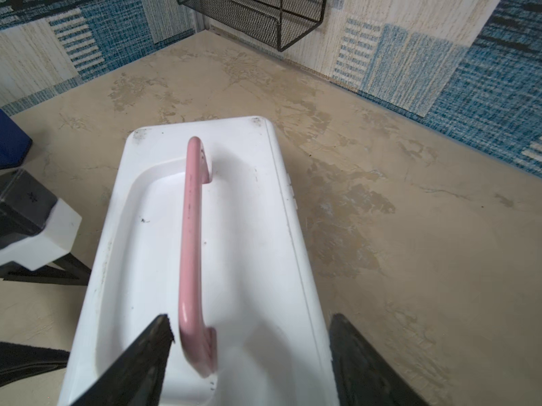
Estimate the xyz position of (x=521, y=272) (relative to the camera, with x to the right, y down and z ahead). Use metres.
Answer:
(0.279, 0.073, 0.287)

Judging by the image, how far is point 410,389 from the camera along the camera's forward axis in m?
0.065

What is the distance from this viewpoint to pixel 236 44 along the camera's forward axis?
0.580m

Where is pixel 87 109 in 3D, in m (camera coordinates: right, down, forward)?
(-0.365, -0.174, 0.419)

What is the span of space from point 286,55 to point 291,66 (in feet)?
0.191

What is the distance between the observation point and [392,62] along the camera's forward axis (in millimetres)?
432

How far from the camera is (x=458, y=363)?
0.234 metres

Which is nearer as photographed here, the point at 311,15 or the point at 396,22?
the point at 396,22

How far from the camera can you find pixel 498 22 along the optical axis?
1.088 ft

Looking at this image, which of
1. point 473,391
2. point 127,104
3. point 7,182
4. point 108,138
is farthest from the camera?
point 127,104

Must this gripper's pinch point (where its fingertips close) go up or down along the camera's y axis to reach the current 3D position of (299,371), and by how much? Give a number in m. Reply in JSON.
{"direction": "down", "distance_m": 0.030}

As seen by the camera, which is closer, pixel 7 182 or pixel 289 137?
pixel 7 182

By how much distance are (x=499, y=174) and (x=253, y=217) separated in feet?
1.319

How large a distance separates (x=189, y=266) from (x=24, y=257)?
11.0cm

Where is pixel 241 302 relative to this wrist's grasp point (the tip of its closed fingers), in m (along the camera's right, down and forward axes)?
(-0.008, 0.005, 0.037)

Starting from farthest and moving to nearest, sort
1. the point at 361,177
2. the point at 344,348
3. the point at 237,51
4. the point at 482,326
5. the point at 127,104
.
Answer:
the point at 237,51, the point at 127,104, the point at 361,177, the point at 482,326, the point at 344,348

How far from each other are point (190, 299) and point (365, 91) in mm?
522

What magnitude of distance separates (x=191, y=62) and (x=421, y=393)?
0.650 m

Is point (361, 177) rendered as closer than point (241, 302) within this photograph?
No

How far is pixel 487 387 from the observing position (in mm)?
226

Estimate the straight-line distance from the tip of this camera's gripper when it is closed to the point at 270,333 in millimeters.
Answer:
36

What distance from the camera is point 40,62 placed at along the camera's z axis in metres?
0.446

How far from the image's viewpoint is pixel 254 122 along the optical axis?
211mm

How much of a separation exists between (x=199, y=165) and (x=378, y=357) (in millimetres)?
119

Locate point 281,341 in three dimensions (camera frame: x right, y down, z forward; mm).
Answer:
(5, 69, 123)

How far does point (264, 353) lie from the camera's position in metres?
0.121

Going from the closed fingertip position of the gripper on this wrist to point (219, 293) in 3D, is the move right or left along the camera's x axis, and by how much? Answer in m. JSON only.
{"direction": "left", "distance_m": 0.021}
